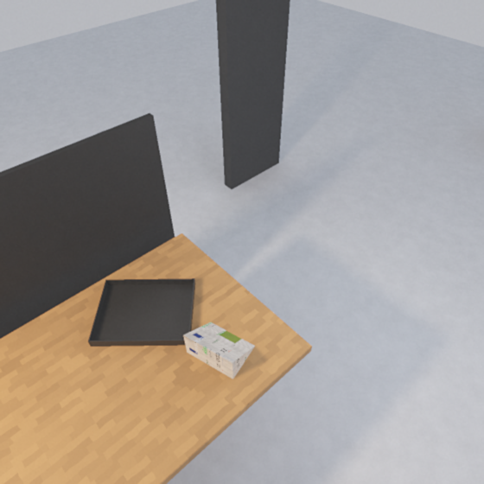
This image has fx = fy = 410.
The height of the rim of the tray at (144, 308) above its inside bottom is 2.3 cm.
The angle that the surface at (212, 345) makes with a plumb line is 53 deg.
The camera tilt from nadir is 44 deg.
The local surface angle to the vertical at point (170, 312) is 90 deg.
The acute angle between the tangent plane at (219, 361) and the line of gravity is 0 deg.
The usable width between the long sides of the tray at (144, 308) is 20.6 cm.
